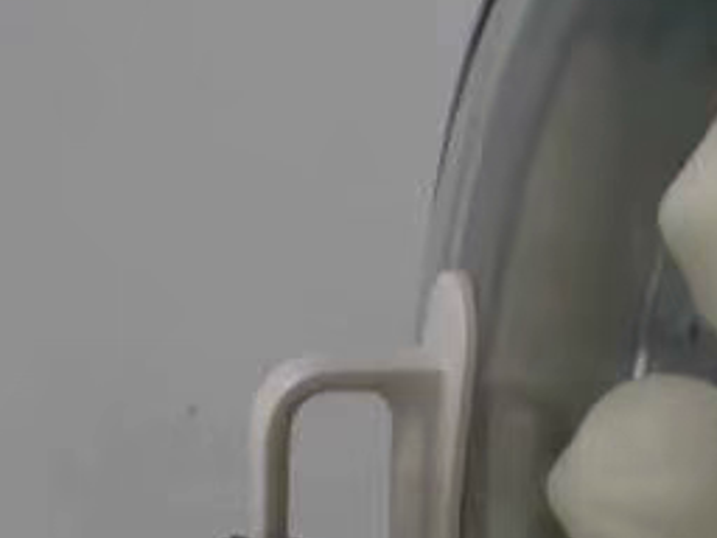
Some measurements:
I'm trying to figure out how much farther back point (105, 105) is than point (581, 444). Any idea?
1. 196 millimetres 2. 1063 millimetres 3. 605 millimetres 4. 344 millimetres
1
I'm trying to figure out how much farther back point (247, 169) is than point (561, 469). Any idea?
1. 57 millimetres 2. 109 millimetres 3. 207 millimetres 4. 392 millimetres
3
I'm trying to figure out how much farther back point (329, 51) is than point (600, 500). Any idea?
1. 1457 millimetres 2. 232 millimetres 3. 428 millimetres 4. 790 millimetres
2
